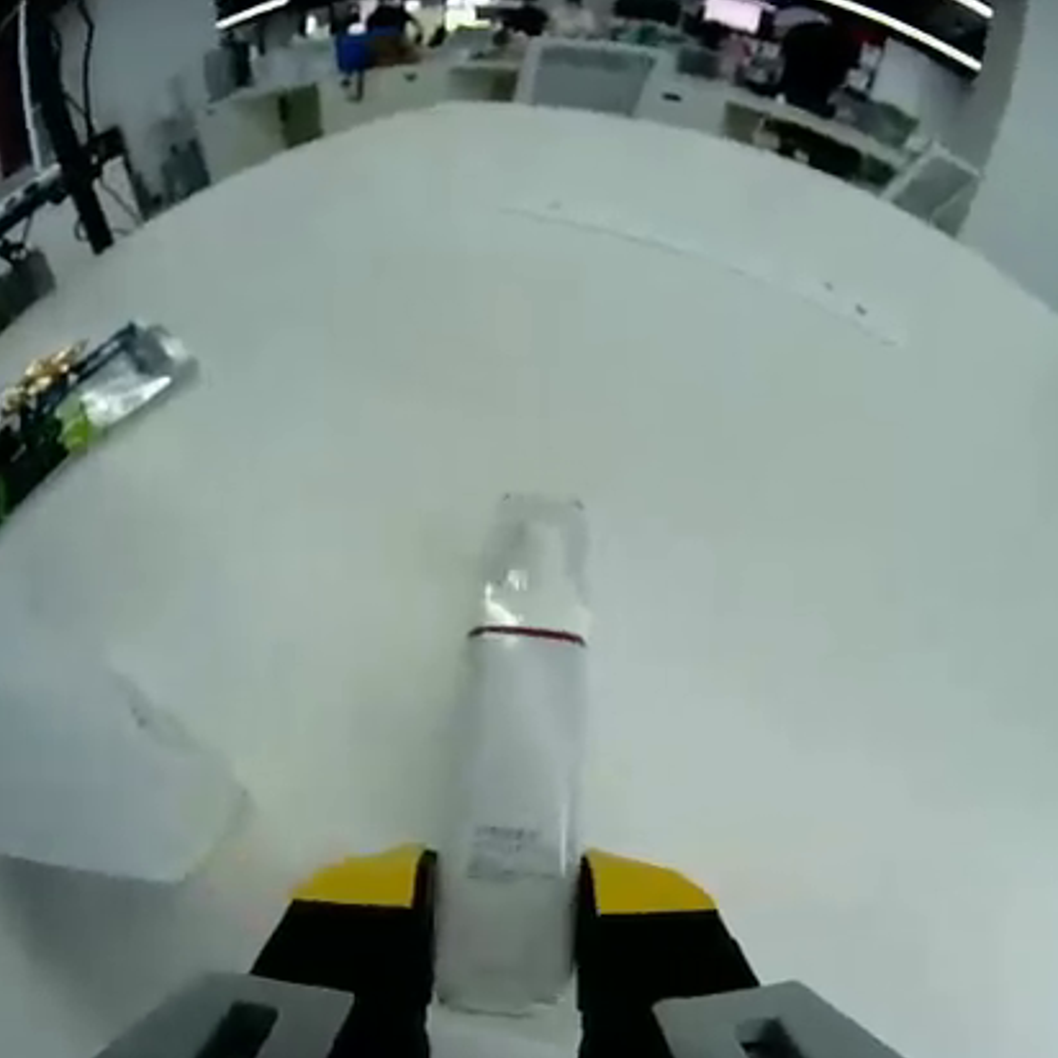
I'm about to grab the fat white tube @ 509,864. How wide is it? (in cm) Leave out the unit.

2.5

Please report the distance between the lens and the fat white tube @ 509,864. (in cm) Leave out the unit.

9.5

